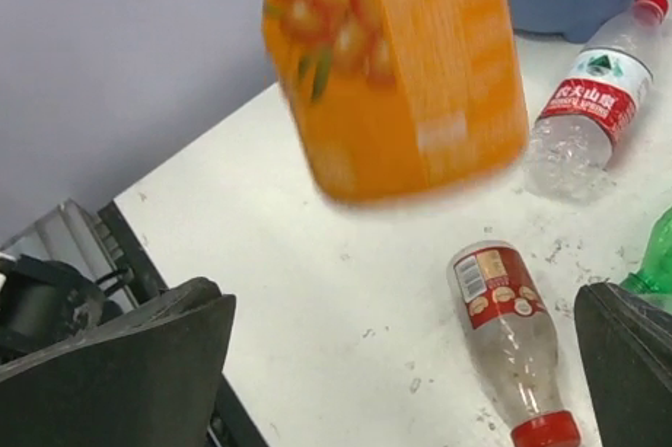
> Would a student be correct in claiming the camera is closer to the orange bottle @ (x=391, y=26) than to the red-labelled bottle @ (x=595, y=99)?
yes
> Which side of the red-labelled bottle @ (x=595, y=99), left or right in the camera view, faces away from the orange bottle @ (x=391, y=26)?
right
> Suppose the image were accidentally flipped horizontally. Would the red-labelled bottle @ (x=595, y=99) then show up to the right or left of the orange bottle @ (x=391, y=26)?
left
